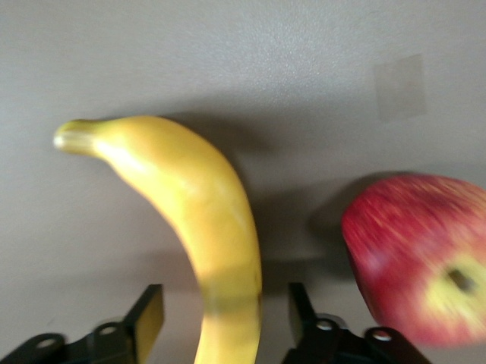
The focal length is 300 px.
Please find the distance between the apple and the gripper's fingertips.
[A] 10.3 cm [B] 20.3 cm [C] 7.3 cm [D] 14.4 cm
[A] 10.3 cm

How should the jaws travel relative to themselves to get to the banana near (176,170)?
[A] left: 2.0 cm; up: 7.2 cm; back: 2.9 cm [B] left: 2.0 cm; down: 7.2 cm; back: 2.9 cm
[A] left: 2.0 cm; up: 7.2 cm; back: 2.9 cm

